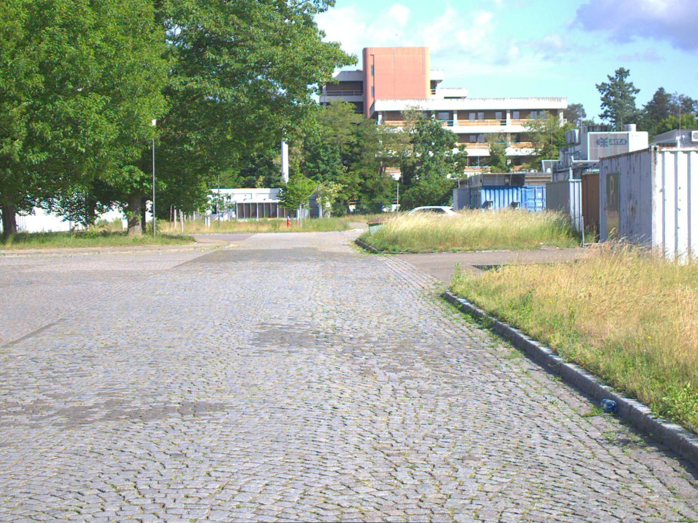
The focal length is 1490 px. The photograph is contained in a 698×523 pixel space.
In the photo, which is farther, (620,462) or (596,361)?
(596,361)

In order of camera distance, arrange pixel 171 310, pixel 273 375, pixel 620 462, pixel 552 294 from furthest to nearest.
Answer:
pixel 171 310
pixel 552 294
pixel 273 375
pixel 620 462

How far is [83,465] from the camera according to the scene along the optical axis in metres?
8.81

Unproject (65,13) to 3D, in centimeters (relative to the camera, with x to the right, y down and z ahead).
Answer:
(-963, -838, 5069)

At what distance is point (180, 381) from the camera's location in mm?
12971

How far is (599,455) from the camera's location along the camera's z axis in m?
9.62

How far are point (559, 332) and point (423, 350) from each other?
57.7 inches

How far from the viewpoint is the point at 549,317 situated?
695 inches

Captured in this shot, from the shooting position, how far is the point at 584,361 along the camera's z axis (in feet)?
45.6

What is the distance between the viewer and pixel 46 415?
11.0 m

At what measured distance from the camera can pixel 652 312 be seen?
50.7 feet

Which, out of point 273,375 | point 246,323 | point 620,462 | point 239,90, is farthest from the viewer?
point 239,90

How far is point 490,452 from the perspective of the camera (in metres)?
9.47

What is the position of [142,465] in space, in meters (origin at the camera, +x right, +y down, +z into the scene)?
(-1.21, 1.19, 8.78)

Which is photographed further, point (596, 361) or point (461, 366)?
point (461, 366)

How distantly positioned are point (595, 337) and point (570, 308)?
273 centimetres

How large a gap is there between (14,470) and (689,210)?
23061 mm

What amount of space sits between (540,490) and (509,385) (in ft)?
15.8

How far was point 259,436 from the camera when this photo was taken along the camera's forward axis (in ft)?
32.2

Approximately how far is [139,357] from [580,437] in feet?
19.7

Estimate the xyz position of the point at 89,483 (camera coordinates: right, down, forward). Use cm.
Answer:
(-144, 122, 827)

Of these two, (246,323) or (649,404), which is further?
(246,323)

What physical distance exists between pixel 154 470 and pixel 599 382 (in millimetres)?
5319
